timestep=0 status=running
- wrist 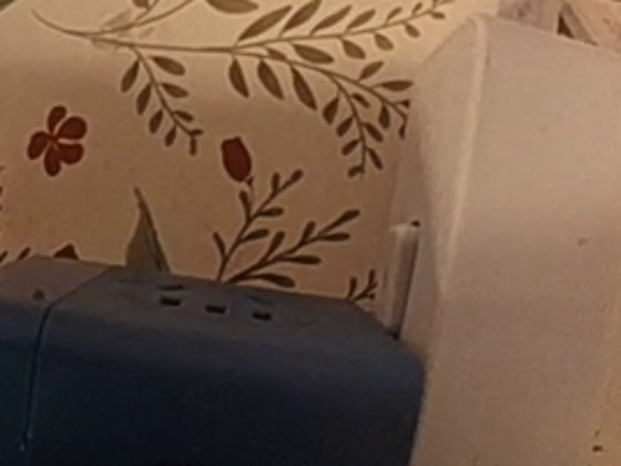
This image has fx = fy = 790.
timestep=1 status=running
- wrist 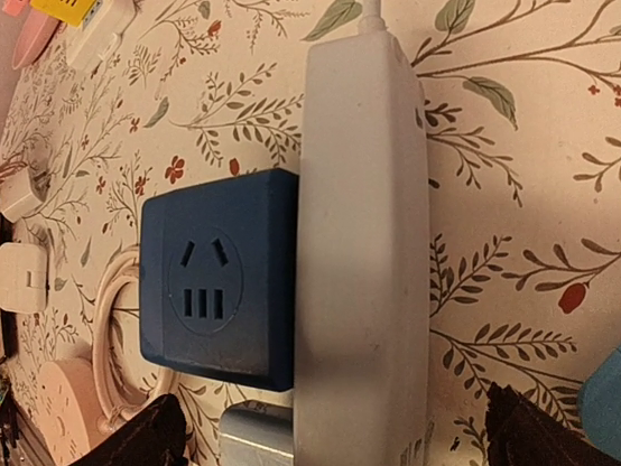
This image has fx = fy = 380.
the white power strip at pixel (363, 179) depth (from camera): 9 centimeters
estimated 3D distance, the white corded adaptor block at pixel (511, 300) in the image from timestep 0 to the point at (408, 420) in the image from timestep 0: 2 centimeters
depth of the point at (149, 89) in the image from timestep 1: 24 centimeters
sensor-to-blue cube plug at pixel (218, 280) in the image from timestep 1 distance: 10 centimeters
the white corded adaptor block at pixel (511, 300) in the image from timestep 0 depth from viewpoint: 10 centimeters
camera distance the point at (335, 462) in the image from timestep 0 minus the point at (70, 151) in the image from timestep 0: -9 centimeters
